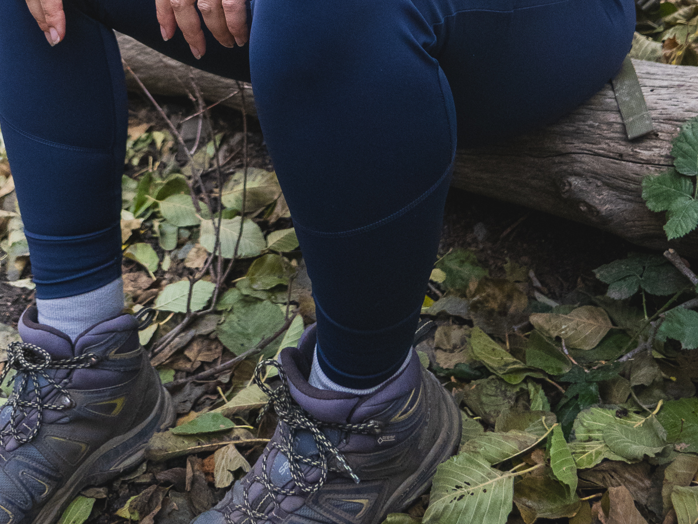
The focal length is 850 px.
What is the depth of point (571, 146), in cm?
91.2
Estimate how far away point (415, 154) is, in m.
0.645
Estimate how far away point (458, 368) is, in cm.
94.7
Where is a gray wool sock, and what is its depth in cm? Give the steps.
Location: (335, 387)
Edges: (309, 379), (406, 367)
Size in the image = √((406 - 309)² + (379 - 367)²) = 98 px
Real size ≈ 9.0 cm
Depth = focal length × real size / size in the image = 850 × 9.0 / 98 = 78.1 cm
